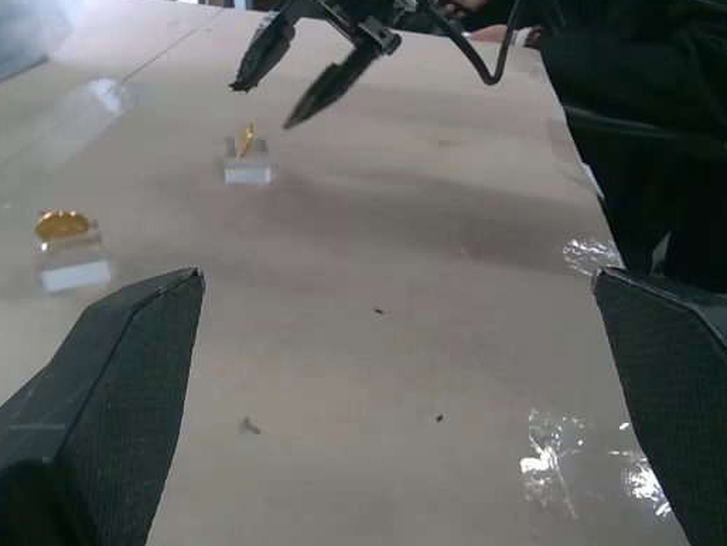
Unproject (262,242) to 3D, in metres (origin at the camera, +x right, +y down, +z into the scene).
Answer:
(-0.055, -0.017, 0.302)

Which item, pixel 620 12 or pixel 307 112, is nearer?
pixel 307 112

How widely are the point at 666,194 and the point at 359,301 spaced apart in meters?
0.691

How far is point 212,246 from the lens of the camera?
0.295 metres

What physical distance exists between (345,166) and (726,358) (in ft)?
1.077

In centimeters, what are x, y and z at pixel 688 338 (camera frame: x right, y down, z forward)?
(4.3, 0.9, 7.5)

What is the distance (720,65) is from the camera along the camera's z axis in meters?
0.617

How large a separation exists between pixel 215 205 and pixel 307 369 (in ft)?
0.450

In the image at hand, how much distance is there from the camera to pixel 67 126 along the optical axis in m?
0.394

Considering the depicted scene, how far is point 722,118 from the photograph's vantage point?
0.627 meters

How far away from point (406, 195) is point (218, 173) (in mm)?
122

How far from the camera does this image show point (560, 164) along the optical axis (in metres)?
0.421

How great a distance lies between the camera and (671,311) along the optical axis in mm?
79

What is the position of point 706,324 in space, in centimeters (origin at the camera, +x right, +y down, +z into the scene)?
(4.4, 0.7, 7.2)

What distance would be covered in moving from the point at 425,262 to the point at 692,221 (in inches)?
27.90

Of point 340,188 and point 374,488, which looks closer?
point 374,488

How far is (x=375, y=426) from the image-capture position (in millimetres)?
217

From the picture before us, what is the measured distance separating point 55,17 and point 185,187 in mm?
274

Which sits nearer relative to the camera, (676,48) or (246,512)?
(246,512)

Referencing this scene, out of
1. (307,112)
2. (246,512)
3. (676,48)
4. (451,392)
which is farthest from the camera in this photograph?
(676,48)

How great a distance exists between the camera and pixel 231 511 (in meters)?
0.183

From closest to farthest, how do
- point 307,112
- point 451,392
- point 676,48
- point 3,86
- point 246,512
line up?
point 246,512
point 451,392
point 307,112
point 3,86
point 676,48

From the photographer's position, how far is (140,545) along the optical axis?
0.071m
